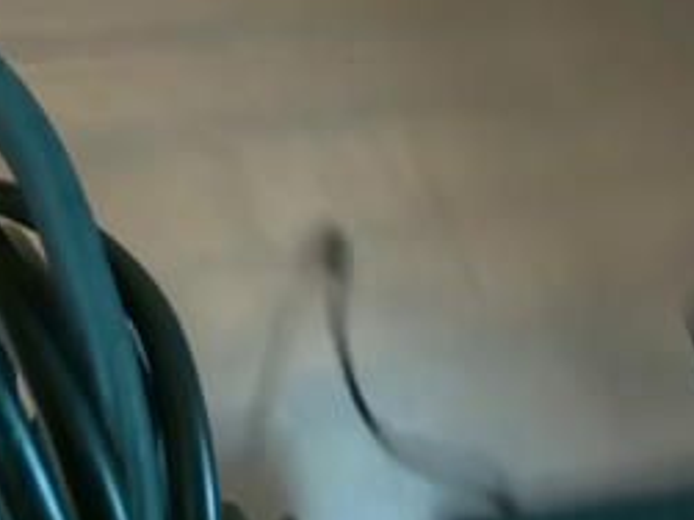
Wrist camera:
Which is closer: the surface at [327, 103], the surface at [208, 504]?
surface at [208, 504]
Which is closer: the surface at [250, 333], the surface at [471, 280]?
surface at [250, 333]
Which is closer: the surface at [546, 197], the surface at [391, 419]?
surface at [391, 419]
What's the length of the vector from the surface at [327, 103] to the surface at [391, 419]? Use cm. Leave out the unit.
14.4
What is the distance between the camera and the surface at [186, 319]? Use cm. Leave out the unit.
33.0
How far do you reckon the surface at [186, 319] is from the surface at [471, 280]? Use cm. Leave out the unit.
14.4
